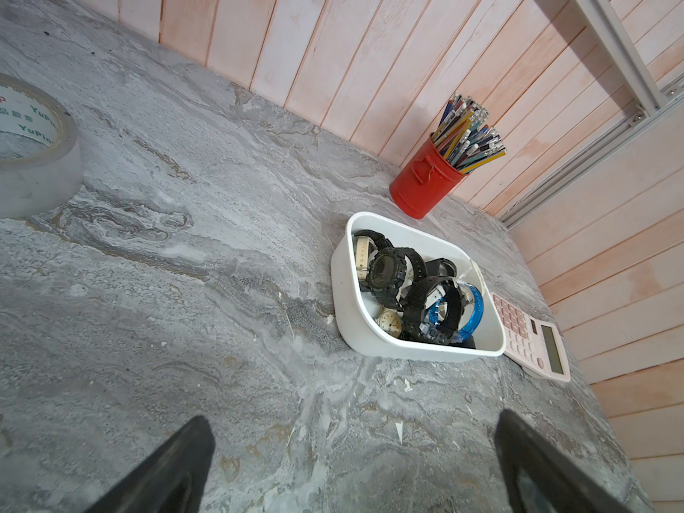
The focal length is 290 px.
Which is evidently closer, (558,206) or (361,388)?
(361,388)

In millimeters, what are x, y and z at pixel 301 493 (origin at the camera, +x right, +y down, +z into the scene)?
(-31, 173, 222)

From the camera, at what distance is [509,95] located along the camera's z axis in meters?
0.576

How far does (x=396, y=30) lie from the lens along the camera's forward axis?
0.476 meters

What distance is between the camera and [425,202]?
0.509m

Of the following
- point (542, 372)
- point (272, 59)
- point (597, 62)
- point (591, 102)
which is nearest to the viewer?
point (542, 372)

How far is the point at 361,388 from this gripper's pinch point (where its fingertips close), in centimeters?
21.7

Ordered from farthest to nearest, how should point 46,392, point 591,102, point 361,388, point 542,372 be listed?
1. point 591,102
2. point 542,372
3. point 361,388
4. point 46,392

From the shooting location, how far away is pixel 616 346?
59.6 centimetres

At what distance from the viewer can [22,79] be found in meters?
0.291

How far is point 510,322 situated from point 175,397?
499mm

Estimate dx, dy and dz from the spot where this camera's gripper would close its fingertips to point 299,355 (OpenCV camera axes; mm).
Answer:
(-46, 38, 188)

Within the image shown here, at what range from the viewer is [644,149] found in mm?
615

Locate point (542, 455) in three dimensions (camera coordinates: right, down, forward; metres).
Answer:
(0.051, 0.048, 0.071)

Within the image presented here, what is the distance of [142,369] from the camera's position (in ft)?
0.705

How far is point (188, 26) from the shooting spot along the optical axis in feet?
1.463

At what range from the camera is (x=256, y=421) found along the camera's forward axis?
23.3cm

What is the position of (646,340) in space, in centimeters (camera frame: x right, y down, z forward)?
(62.6, 16.0, 56.0)

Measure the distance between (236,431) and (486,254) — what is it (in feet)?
1.924

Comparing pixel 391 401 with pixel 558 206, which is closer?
pixel 391 401

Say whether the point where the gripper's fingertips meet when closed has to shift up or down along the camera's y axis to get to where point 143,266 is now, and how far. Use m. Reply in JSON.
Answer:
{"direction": "up", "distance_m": 0.044}

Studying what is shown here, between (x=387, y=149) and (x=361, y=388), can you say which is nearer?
(x=361, y=388)

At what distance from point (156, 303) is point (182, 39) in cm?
41.6

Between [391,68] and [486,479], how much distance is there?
592mm

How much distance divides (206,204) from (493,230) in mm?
680

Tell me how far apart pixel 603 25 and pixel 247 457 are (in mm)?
735

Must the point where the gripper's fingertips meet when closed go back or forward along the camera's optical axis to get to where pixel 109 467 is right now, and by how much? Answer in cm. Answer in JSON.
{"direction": "forward", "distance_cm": 8.7}
